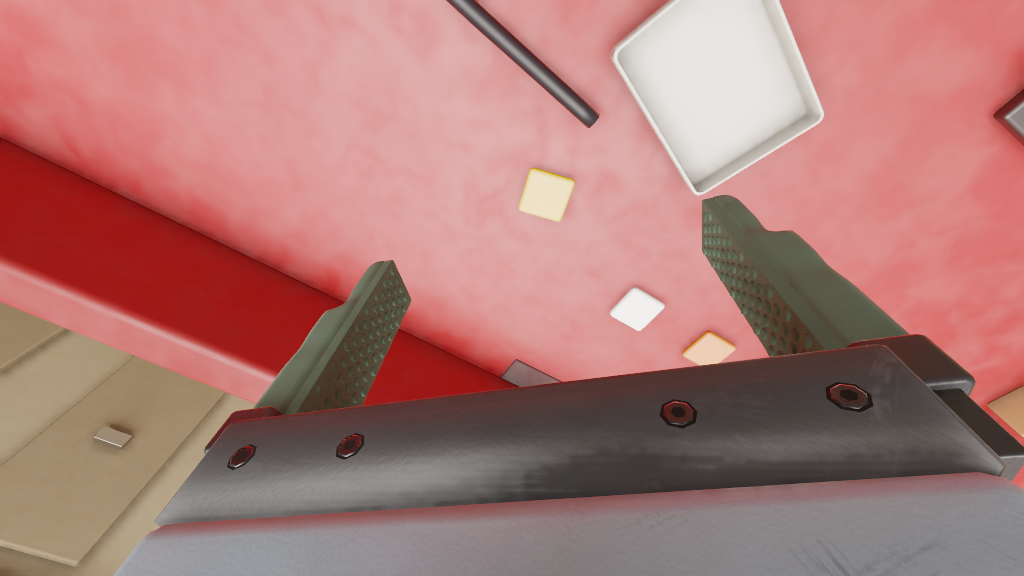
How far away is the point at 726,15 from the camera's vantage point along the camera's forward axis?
1.134 ft

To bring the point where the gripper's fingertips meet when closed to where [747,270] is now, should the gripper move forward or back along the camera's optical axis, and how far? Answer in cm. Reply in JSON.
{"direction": "back", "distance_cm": 4.7}

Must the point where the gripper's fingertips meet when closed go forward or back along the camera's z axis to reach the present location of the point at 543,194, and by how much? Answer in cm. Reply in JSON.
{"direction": "forward", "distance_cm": 28.4}

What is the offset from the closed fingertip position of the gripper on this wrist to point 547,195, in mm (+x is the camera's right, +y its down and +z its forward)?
(27, -86, 284)

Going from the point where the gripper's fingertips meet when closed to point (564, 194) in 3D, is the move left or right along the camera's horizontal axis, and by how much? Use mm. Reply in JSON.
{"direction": "right", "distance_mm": 44}

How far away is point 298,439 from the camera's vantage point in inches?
2.77

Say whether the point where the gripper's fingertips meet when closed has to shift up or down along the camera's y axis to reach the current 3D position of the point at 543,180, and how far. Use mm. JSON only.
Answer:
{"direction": "up", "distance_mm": 99}

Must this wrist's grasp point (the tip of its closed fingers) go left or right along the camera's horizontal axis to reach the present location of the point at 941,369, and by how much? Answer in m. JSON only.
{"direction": "right", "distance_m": 0.056}

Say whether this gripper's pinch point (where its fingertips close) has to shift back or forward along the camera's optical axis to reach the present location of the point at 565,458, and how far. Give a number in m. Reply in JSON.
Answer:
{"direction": "back", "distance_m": 0.097}

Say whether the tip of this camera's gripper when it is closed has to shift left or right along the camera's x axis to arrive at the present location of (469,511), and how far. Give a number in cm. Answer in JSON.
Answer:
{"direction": "left", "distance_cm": 1.6}

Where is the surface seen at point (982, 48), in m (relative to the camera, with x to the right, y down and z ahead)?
(0.397, -0.202, 0.348)

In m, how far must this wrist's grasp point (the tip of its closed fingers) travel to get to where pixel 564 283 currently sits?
0.359

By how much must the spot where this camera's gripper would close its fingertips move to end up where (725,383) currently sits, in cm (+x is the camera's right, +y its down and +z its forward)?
(1.9, 2.6, -9.3)

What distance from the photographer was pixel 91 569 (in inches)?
53.15

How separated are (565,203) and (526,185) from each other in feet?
0.151

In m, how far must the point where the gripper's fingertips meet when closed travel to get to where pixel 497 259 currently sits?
0.345

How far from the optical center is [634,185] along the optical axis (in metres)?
0.433

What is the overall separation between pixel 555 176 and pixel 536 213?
1.77 inches

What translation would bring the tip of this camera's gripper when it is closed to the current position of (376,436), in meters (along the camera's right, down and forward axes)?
(-0.033, 0.036, -0.085)

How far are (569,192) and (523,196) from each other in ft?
0.160
